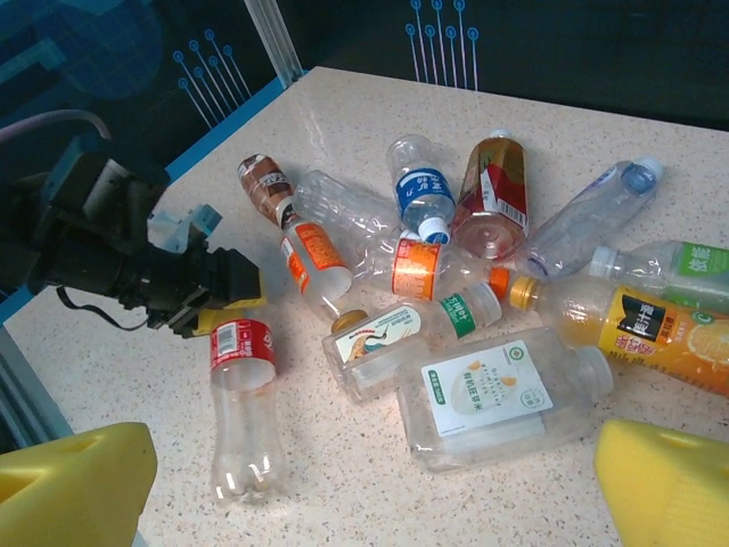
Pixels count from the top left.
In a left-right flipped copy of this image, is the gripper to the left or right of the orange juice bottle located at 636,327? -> Right
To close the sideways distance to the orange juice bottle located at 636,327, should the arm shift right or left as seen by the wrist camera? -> Right
